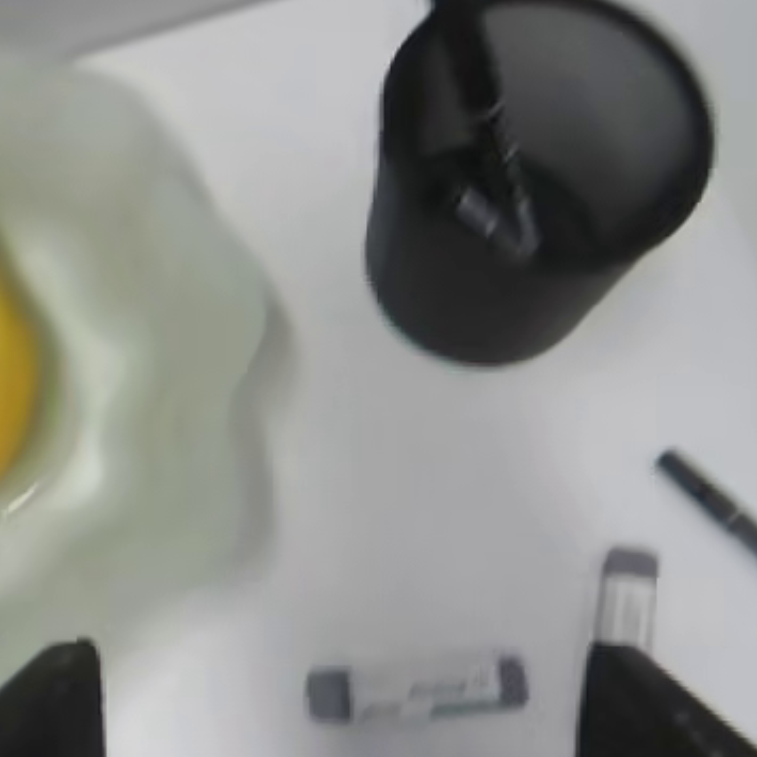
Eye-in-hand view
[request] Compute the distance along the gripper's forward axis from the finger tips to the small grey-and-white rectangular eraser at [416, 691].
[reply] approx. 0.170 m
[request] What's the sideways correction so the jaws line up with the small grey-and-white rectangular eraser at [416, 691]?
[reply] 0.027 m right
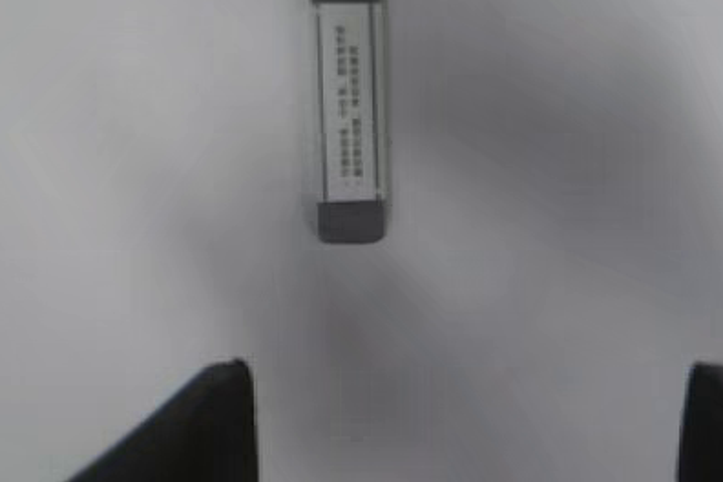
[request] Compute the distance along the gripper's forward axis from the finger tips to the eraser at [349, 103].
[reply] approx. 0.093 m
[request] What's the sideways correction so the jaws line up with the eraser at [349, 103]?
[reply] 0.025 m left
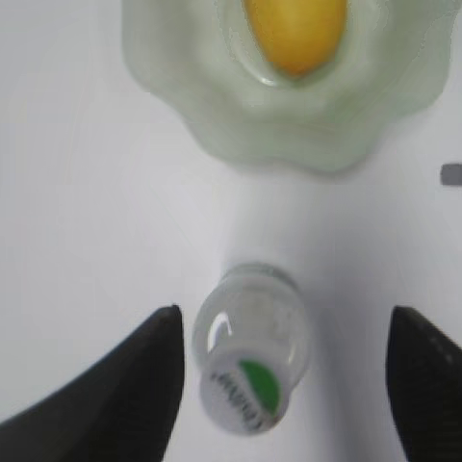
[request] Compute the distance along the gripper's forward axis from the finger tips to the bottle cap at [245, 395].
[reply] approx. 0.029 m
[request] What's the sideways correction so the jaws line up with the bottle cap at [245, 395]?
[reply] 0.012 m left
